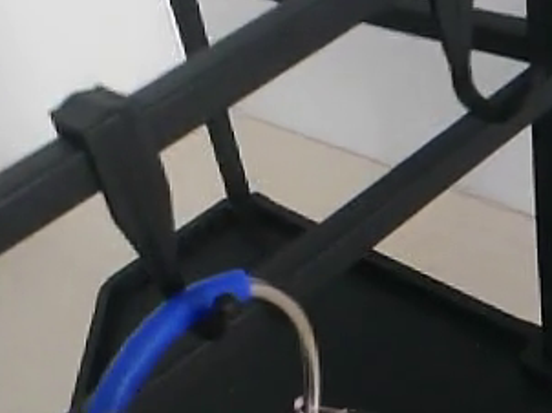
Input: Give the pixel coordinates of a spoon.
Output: Spoon not visible
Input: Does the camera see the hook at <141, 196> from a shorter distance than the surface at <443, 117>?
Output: Yep
